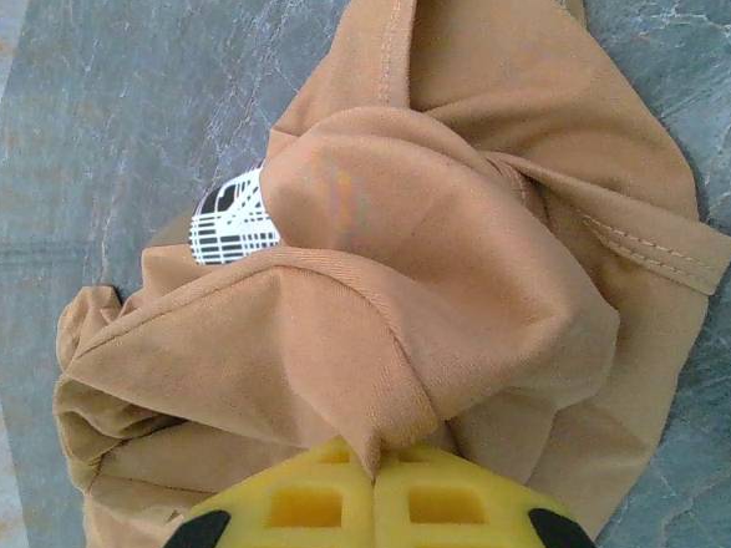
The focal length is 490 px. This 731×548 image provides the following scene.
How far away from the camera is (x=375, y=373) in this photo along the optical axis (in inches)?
3.25

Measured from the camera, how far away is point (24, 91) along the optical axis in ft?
1.595

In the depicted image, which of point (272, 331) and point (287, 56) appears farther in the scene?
point (287, 56)

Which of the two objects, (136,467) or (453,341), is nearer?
(453,341)

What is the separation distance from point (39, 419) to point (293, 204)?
0.559 meters

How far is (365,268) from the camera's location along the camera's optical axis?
0.096 metres

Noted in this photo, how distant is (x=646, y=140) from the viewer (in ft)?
0.383

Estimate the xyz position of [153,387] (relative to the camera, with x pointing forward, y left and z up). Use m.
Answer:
(0.128, 0.055, -0.030)

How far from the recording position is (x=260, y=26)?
0.228 metres

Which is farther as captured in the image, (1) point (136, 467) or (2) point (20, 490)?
(2) point (20, 490)

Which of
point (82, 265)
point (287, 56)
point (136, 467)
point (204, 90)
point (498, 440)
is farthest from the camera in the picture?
point (82, 265)

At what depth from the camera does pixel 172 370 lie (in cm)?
12.6

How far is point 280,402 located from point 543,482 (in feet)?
0.237

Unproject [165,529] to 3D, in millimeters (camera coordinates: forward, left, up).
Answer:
(154, 63, -81)

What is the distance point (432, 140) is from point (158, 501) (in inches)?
5.43

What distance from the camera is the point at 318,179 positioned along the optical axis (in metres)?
0.131

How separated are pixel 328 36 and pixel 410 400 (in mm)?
171

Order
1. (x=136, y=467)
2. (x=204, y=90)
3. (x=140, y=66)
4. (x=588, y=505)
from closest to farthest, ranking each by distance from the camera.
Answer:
1. (x=588, y=505)
2. (x=136, y=467)
3. (x=204, y=90)
4. (x=140, y=66)

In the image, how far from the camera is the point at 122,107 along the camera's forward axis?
0.336 meters

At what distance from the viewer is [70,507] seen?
19.27 inches

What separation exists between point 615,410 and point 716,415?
2.4cm

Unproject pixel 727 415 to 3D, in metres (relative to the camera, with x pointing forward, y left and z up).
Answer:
(0.117, -0.090, -0.035)

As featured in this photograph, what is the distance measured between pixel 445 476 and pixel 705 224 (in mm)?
95
